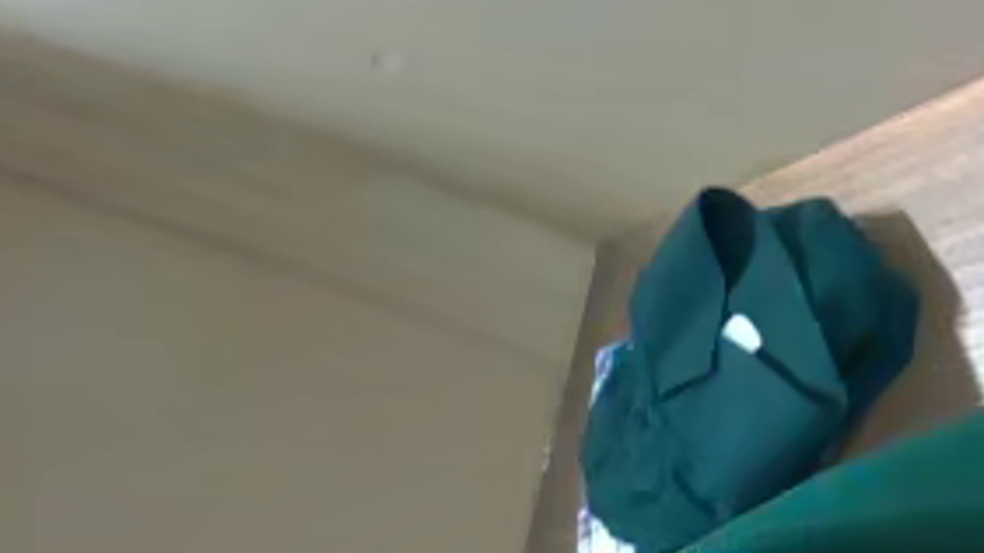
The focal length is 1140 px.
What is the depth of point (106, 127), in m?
0.861
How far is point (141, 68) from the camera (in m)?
0.835
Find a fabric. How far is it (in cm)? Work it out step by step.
Location: (772, 309)
Endpoints: (600, 515), (848, 225)
Size in pixels = sqrt((848 - 600)^2 + (515 - 225)^2) = 382 px
Real size ≈ 21.2 cm
Distance = focal length * real size / size in pixels = 1140 * 21.2 / 382 = 63.3 cm
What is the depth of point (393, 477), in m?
0.934
